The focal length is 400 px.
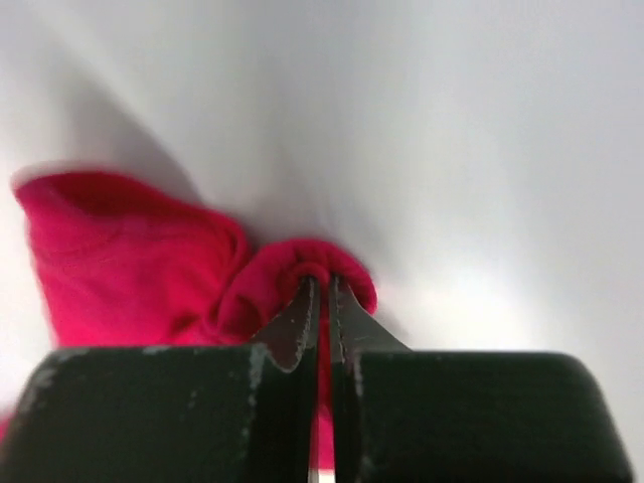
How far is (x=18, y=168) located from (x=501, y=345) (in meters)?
0.191

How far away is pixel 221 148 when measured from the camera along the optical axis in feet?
0.379

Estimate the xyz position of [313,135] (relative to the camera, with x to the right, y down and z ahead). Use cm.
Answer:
(-0.4, -3.0, 10.9)

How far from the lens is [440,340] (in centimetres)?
16.5

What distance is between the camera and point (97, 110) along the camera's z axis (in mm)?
113

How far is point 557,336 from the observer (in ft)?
0.501

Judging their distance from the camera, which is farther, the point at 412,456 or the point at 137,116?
the point at 137,116

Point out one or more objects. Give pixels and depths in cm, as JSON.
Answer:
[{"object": "cloth", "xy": [131, 262], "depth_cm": 15.0}]

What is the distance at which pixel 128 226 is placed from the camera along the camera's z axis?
0.470ft

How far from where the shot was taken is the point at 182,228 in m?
0.145

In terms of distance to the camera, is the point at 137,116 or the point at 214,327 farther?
the point at 214,327

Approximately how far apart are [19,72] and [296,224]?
0.090 m

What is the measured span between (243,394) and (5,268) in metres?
0.189

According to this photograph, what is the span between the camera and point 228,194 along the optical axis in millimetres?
127

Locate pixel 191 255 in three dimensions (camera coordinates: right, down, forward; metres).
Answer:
(-0.051, 0.004, 0.150)

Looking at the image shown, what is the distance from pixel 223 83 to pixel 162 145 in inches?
1.19

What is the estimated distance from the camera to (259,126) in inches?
4.28

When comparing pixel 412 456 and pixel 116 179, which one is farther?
pixel 116 179
